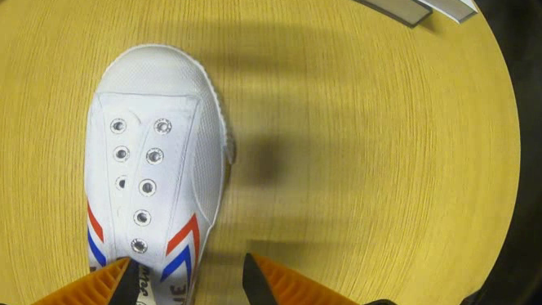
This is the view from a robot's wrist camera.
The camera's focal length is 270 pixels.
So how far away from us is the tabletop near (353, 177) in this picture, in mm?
~187 millimetres.
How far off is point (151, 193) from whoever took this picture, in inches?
~5.1 inches.
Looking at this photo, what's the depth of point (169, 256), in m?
~0.130 metres.
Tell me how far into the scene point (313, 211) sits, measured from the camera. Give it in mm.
~181 millimetres.
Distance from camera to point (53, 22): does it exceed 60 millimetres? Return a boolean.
True
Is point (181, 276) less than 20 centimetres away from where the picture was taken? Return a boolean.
True
